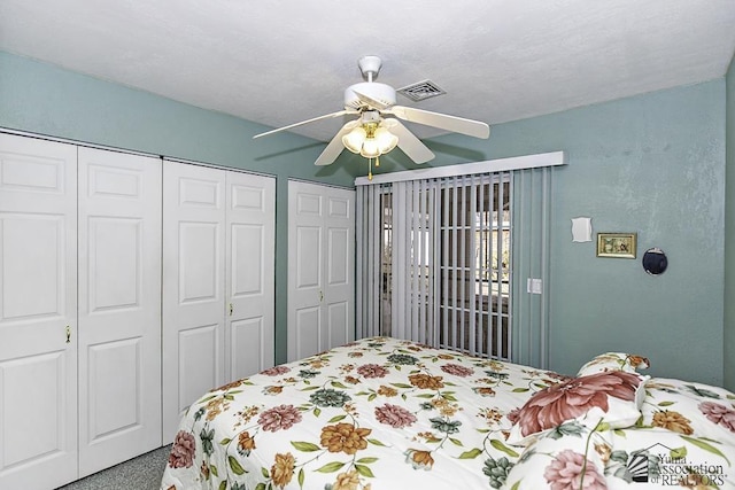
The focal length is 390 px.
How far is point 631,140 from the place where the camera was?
2729mm

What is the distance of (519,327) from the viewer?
3.21 meters

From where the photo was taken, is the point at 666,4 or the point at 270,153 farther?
the point at 270,153

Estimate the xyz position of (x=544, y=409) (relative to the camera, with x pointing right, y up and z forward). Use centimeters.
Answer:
(62, -57, 137)

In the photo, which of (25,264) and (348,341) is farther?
(348,341)

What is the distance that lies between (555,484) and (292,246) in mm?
2940

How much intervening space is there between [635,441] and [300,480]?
105 centimetres

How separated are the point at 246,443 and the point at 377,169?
3089 millimetres

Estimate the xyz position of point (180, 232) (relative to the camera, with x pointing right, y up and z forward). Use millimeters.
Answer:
(-1371, 93, 2885)

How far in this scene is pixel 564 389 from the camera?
4.62 ft

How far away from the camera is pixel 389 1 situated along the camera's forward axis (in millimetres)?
1653

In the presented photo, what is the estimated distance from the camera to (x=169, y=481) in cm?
185

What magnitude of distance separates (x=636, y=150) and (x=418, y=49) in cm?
176

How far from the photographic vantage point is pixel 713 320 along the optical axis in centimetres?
247

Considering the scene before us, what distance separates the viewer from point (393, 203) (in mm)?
3949

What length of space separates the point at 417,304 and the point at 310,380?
6.04 ft

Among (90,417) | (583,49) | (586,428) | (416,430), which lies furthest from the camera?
(90,417)

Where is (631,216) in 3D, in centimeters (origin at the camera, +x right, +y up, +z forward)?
(184, 20, 274)

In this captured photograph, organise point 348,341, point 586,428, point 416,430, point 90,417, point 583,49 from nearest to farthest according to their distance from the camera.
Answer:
point 586,428 < point 416,430 < point 583,49 < point 90,417 < point 348,341

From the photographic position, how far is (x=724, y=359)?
239 centimetres

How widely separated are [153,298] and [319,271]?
61.1 inches

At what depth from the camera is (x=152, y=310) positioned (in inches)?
108

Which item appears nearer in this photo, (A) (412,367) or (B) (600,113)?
(A) (412,367)
